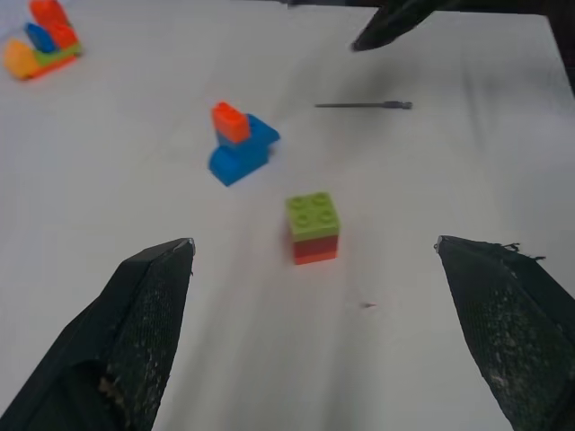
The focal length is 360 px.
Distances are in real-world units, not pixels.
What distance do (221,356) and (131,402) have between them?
0.499ft

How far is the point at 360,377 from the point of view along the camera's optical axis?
0.20m

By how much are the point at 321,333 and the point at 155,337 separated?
0.504ft

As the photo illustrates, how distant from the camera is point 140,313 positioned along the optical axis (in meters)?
0.07

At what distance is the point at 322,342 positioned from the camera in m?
0.21

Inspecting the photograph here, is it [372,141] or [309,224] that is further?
[372,141]

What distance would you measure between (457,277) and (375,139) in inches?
10.07

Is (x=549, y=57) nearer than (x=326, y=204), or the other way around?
(x=326, y=204)

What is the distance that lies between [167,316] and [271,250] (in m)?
0.17

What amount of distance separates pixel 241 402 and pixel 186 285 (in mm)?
124

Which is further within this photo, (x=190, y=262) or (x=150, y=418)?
(x=190, y=262)

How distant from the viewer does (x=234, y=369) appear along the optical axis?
0.663ft

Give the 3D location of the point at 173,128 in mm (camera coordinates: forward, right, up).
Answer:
(369, -117, 95)

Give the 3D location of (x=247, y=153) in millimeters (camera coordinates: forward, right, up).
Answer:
(294, -32, 55)

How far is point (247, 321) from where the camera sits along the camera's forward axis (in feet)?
0.72

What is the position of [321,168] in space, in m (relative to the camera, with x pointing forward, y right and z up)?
(0.308, 0.030, 0.045)

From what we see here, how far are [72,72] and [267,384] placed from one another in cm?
49.9

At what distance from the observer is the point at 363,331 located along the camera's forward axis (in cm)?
21.2

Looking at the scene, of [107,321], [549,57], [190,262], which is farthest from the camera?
[549,57]

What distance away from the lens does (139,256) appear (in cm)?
8.1

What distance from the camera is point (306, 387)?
19.4 cm

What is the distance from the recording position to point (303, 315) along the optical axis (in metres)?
0.22

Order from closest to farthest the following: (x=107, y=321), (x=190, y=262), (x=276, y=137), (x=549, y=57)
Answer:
1. (x=107, y=321)
2. (x=190, y=262)
3. (x=276, y=137)
4. (x=549, y=57)
